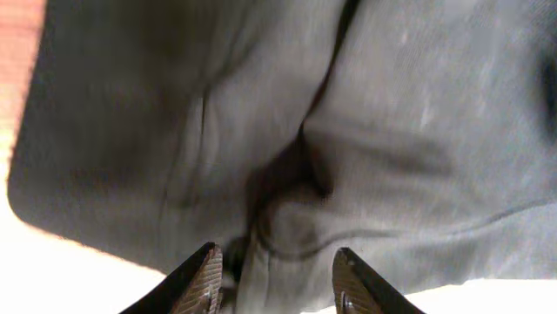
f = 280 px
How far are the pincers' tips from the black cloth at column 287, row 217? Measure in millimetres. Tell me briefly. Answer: Right now, the black cloth at column 287, row 217 is 37 mm from the gripper tips.
